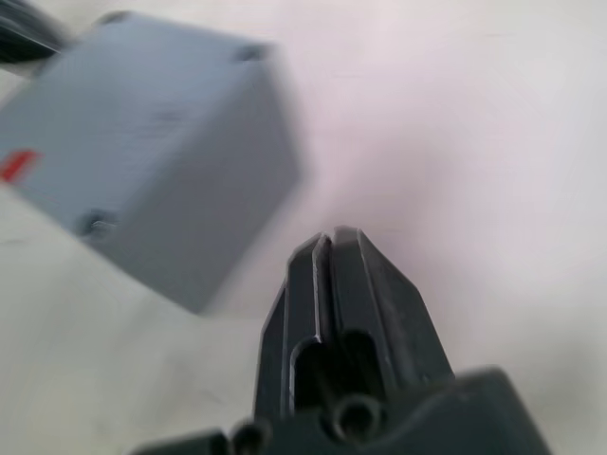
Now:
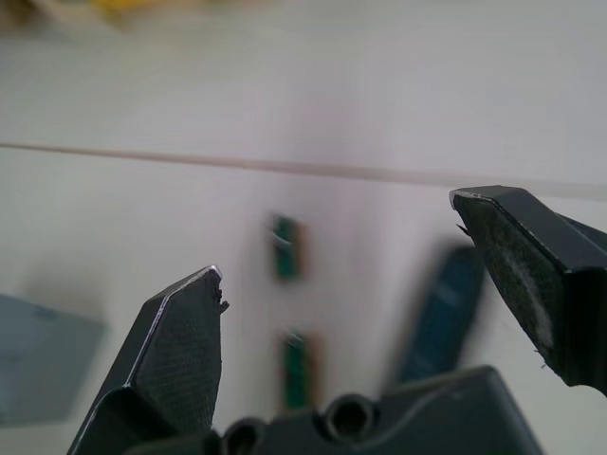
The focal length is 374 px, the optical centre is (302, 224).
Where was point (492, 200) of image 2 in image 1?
on the gripper
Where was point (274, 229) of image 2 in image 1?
out of view
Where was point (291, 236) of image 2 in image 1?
out of view
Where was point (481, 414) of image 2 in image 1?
on the gripper
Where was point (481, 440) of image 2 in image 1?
on the gripper
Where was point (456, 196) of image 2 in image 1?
on the gripper
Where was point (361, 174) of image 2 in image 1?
out of view
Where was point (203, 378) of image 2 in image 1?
on the gripper
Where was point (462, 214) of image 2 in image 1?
on the gripper
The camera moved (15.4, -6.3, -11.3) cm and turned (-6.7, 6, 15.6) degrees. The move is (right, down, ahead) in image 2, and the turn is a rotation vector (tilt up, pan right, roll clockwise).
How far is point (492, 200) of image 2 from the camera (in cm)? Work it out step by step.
Same point in image 1: it moves with the camera, so can't triangulate
Depth ≈ 8.0 cm
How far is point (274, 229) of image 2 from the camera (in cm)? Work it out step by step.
Same point in image 1: out of view, so can't triangulate
Depth ≈ 25.2 cm
